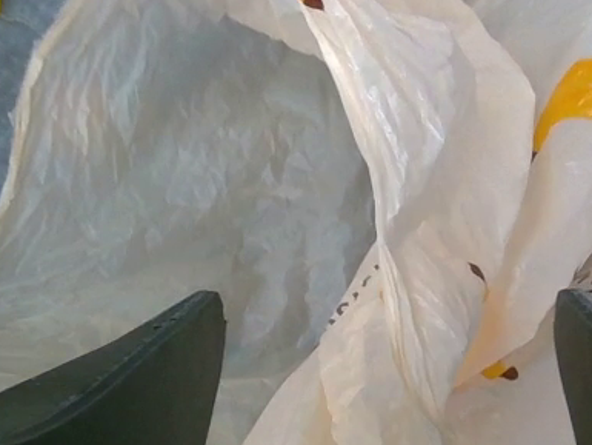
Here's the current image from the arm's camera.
Input: How far does the camera sit from the surface at [382, 99]? Tell me briefly.
Output: The camera is 15 centimeters from the surface at [382, 99].
Input: Say the depth of the surface at [543, 148]. Tell me briefly.
Output: Looks like 21 centimeters.
Input: 20 centimeters — is the surface at [266, 177] closer than that to the camera? Reply YES or NO.
Output: NO.
Input: distance camera the surface at [279, 50]
Tell me briefly.
Output: It's 38 centimeters away.
Input: Between the surface at [259, 114] and the surface at [192, 316], which is nearer the lens? Tell me briefly.
Output: That's the surface at [192, 316].
Input: Tell me the distance from the viewpoint to the surface at [179, 354]. Tell me briefly.
Output: The depth is 12 centimeters.
